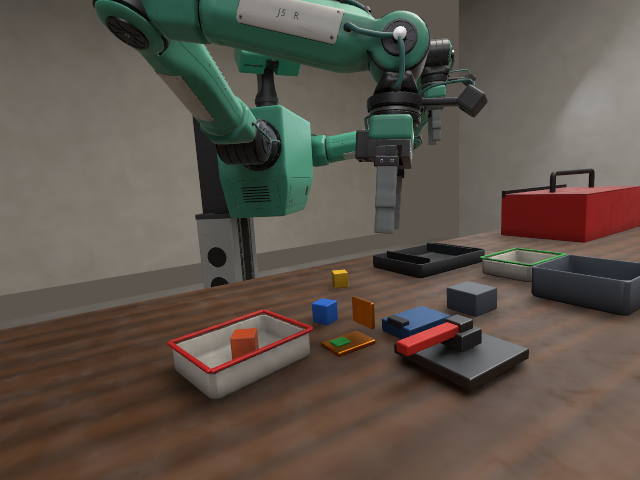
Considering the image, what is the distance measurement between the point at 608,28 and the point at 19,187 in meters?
6.678

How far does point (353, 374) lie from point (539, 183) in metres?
5.080

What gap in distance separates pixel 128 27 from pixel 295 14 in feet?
0.781

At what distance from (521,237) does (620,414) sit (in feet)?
3.028

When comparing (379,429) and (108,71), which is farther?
(108,71)

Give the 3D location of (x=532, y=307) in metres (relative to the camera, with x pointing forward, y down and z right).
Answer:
(0.547, 0.101, 0.319)

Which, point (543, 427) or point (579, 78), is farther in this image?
point (579, 78)

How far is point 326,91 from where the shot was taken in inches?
246.43

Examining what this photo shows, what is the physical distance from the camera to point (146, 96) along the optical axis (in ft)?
15.749

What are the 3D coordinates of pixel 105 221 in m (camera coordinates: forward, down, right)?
(4.688, -0.238, -2.758)

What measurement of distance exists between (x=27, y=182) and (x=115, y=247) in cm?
118.1

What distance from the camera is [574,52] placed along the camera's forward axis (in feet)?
13.416

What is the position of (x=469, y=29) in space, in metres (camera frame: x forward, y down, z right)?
(5.101, -2.944, 2.091)

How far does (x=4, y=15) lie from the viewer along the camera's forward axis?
3988 mm

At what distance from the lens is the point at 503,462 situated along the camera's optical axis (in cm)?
25.8

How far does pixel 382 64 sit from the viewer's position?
1.380 feet

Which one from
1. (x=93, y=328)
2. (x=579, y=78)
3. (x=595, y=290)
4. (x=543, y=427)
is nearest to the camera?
(x=543, y=427)

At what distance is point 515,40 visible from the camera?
15.103 ft

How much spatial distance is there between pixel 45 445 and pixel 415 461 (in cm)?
30.3

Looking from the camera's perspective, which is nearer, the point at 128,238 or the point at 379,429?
the point at 379,429

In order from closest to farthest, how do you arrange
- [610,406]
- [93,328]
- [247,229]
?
[610,406] < [93,328] < [247,229]

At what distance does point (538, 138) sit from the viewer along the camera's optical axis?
4528mm

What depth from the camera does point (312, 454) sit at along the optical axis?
27.7 centimetres
